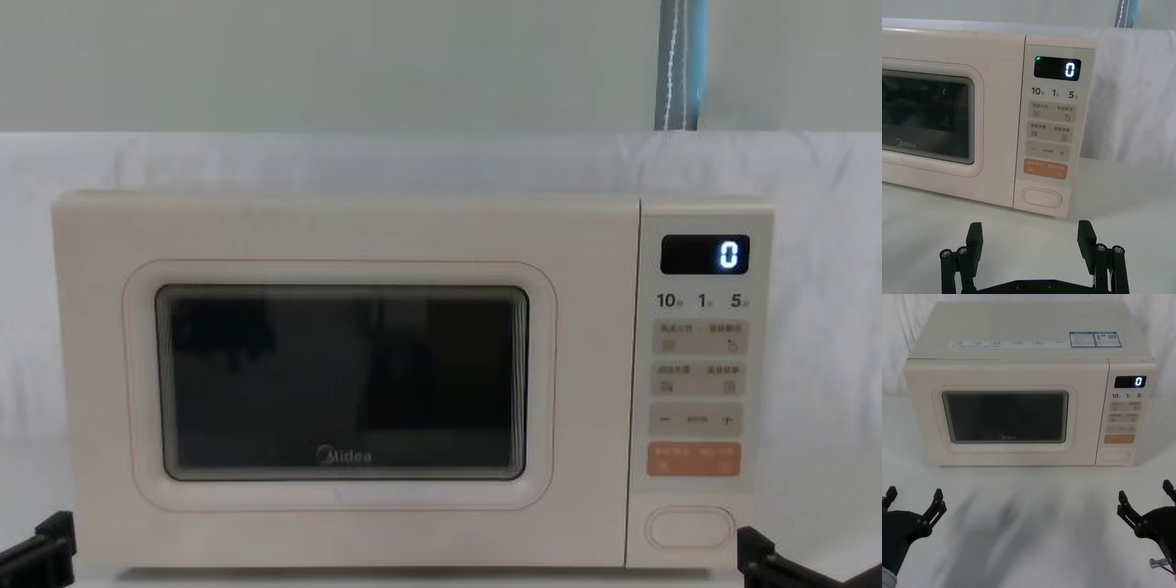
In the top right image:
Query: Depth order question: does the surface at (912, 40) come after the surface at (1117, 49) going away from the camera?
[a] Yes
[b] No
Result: b
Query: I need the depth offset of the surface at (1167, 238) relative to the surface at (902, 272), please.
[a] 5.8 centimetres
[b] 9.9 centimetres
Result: b
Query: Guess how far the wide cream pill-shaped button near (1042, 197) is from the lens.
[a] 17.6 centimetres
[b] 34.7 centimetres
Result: b
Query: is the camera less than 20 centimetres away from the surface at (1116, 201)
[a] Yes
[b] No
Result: b
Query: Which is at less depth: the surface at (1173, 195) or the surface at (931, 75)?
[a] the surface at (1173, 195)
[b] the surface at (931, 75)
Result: b
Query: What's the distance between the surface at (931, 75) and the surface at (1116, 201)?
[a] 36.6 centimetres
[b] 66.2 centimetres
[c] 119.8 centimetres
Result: a
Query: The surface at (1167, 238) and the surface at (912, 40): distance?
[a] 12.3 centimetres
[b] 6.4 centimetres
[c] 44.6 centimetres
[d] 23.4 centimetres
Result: c
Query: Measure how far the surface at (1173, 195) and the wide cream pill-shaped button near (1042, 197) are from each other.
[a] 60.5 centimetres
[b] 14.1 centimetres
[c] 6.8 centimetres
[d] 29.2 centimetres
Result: d
